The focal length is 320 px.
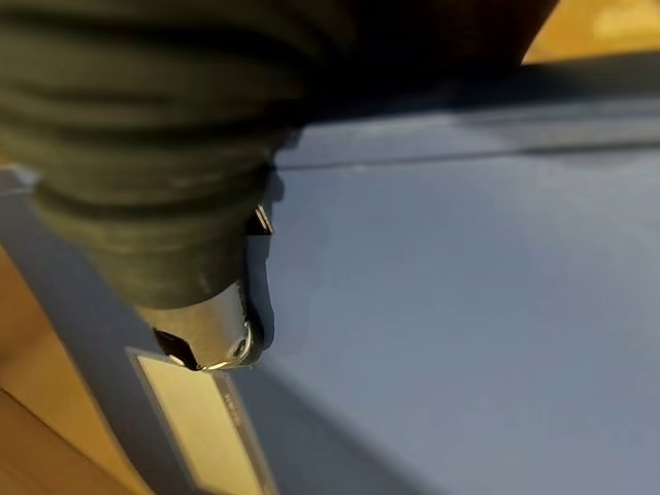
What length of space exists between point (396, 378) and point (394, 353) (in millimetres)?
13

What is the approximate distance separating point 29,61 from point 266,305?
0.099m

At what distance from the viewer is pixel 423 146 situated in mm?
80

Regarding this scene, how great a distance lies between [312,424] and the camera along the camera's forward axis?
0.150 meters

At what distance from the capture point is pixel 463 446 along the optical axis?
0.391 ft

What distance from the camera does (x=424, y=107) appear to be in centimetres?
7.9

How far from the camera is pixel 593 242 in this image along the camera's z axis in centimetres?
7.4

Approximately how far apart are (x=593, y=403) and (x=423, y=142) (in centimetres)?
8.5

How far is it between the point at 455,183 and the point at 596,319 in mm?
48

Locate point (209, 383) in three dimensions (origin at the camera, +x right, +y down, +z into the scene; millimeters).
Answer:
(-50, 59, 161)

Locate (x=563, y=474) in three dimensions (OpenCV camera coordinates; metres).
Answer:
(0.083, 0.070, 0.106)

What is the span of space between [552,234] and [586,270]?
1.2 cm

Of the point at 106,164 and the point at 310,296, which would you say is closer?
the point at 106,164

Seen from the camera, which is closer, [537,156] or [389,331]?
[537,156]

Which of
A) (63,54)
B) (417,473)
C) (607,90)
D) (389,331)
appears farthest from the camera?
(417,473)

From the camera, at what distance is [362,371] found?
121 millimetres

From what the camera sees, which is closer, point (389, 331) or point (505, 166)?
point (505, 166)

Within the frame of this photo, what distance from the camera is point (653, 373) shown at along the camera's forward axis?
6.2 centimetres

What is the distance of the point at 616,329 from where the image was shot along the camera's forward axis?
79mm

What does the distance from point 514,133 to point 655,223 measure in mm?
33

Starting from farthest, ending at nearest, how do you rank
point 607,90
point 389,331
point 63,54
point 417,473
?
point 417,473 → point 389,331 → point 607,90 → point 63,54

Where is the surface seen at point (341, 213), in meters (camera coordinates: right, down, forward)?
(0.008, -0.014, 0.092)

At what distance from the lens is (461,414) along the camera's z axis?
0.367 feet
